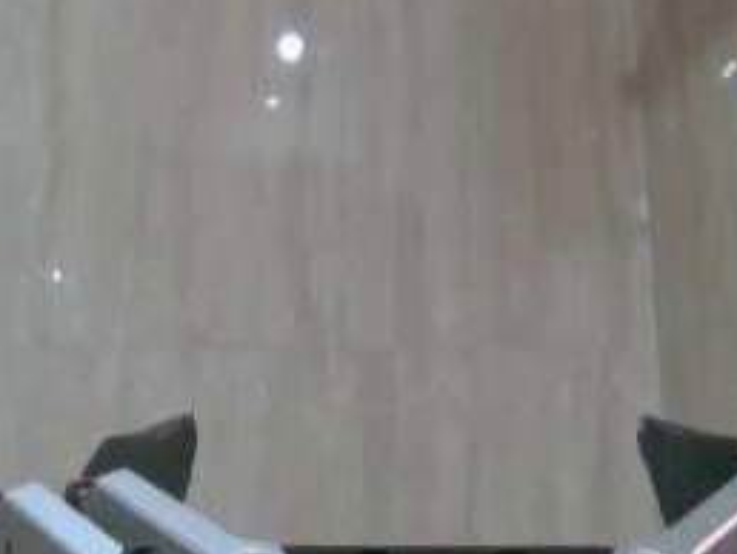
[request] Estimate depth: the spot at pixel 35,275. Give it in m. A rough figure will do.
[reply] 1.3 m
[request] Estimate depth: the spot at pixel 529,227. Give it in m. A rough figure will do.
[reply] 1.5 m
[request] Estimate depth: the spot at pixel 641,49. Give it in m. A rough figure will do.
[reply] 1.5 m
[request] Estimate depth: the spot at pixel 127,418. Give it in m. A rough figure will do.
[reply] 1.3 m
